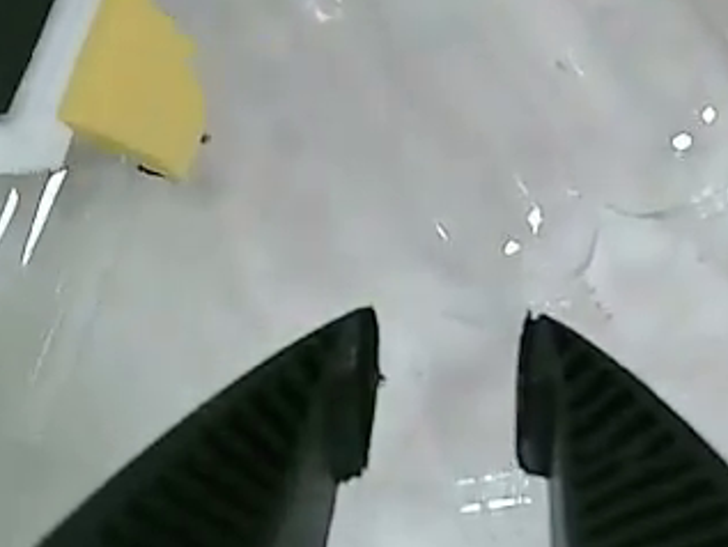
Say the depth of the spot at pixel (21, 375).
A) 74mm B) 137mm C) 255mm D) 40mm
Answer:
C
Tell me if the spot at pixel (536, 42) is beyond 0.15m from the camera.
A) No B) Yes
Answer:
B
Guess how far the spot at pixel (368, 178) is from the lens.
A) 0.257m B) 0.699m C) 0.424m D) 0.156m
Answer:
A
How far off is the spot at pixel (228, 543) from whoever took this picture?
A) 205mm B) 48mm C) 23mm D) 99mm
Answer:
D
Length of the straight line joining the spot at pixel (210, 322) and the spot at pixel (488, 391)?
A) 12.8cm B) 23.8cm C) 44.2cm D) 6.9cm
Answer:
D
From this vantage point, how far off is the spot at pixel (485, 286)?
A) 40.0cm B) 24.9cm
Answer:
B
